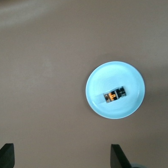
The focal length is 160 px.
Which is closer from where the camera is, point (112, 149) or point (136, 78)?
point (112, 149)

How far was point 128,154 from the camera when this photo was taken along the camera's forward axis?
1.842 feet

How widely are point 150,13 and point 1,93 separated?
56.5 cm

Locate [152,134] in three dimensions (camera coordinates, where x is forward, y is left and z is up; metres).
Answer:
(0.554, -0.228, -0.170)

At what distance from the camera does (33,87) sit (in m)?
0.563

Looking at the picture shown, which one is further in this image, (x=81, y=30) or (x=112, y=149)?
(x=81, y=30)

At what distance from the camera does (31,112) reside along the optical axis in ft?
1.864

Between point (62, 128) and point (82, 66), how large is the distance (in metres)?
0.227

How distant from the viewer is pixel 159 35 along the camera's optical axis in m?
0.536

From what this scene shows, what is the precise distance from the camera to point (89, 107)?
0.559 meters

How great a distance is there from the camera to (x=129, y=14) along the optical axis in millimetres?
537

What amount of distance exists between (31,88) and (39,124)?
132 mm

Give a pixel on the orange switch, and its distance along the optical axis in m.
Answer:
(115,95), 0.515 m

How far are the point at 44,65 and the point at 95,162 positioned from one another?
0.382 metres

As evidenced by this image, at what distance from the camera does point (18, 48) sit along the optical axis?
55.8 centimetres

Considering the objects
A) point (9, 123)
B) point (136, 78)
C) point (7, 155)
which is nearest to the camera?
point (7, 155)

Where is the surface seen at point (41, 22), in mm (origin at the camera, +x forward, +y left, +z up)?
(551, 143, 206)

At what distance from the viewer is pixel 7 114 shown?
0.573 meters
